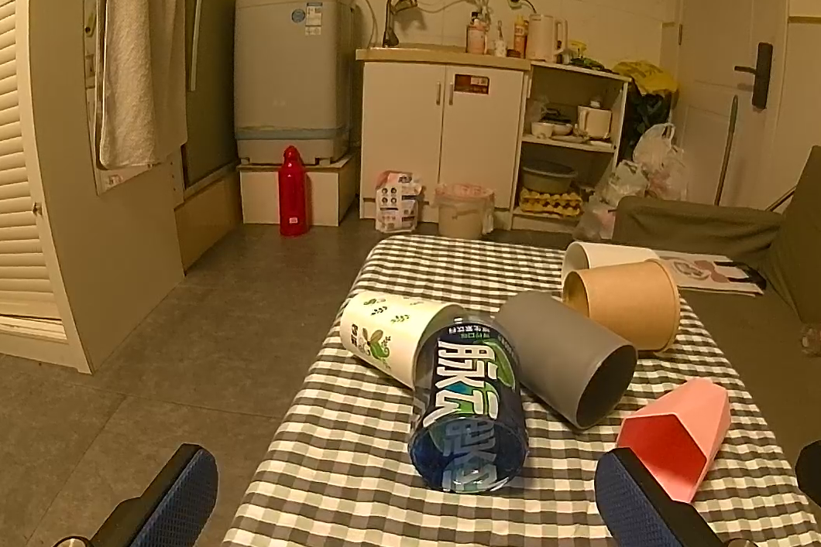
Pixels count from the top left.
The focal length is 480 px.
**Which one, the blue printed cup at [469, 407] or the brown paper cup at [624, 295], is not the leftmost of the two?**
the brown paper cup

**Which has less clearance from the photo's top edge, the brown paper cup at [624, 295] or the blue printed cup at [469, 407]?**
the brown paper cup

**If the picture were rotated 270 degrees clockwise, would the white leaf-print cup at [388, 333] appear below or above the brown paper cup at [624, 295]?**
below

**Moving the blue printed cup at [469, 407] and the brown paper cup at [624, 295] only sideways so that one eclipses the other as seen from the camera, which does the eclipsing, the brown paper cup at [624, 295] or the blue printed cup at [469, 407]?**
the blue printed cup

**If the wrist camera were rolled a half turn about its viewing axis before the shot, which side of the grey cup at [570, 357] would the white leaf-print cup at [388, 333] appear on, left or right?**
right

